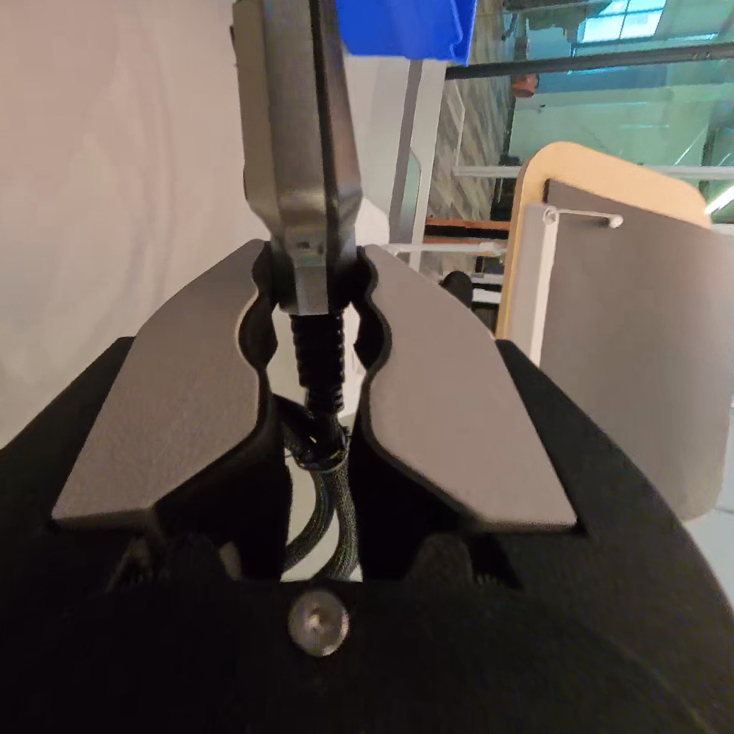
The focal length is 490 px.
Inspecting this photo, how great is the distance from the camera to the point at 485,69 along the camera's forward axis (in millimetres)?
1679

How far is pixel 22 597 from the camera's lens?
0.181ft

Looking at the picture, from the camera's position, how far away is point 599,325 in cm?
45.1

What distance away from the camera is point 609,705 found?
53mm

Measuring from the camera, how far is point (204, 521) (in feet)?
0.22

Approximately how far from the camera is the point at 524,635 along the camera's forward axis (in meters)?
0.06

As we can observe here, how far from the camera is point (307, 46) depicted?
2.58 inches

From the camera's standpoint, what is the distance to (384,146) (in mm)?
519

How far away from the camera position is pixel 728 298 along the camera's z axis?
541mm
